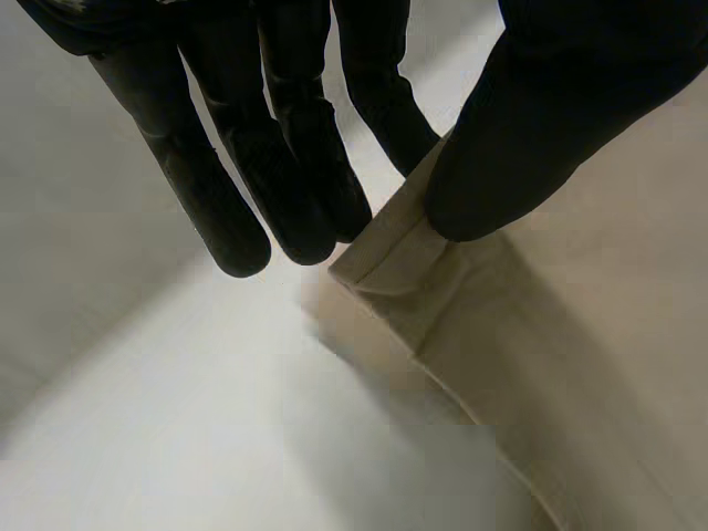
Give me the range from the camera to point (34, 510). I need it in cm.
39.6
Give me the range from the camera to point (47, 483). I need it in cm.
41.7
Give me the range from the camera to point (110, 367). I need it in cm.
52.8
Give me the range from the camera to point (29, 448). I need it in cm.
48.4
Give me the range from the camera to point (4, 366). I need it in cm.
61.5
